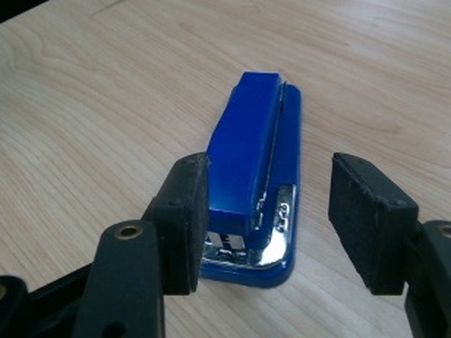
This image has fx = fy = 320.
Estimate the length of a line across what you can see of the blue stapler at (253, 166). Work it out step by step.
Actual size ≈ 11.5 cm
Opposite edges: (246, 284), (259, 73)
Size in the image = √((259 − 246)² + (284 − 73)²) = 211 px
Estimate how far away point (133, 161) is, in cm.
20.7
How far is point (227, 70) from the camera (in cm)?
25.1
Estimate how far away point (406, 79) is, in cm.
22.9
